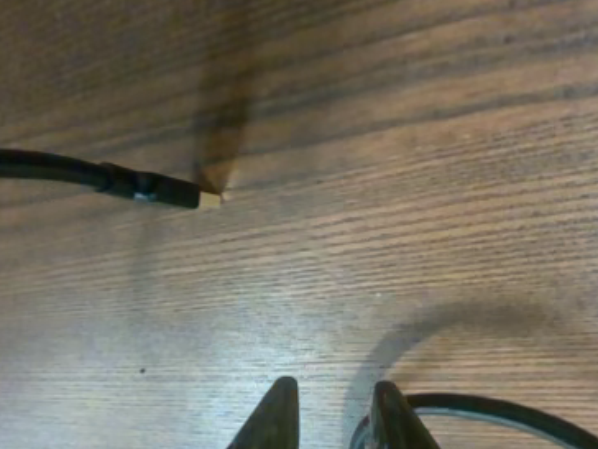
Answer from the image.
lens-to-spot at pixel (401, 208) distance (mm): 138
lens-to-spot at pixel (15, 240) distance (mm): 218
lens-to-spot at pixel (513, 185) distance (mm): 123
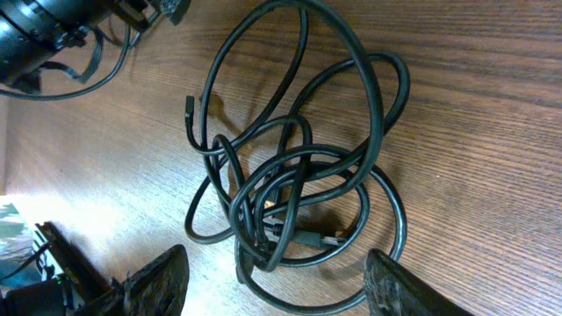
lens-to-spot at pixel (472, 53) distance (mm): 148
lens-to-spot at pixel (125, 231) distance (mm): 363
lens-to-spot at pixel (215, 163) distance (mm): 239
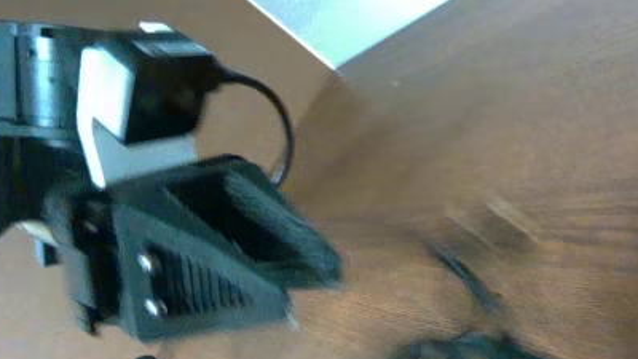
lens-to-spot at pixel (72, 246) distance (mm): 216
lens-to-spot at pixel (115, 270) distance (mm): 221
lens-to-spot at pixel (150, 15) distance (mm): 985
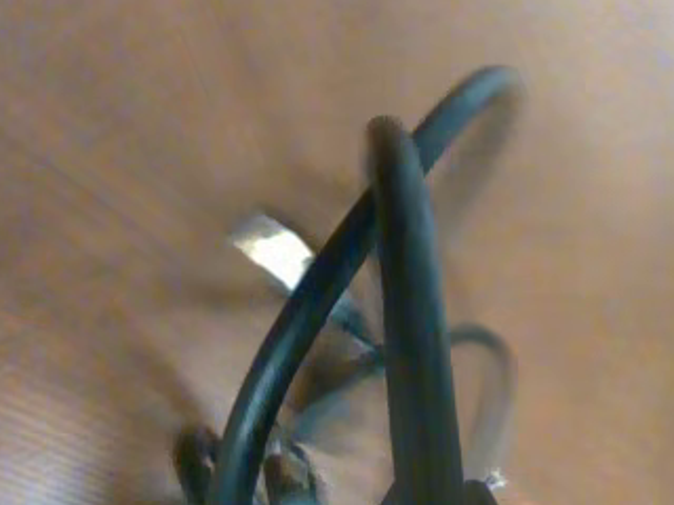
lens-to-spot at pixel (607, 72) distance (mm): 283
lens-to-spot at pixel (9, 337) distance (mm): 160
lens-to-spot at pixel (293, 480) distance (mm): 201
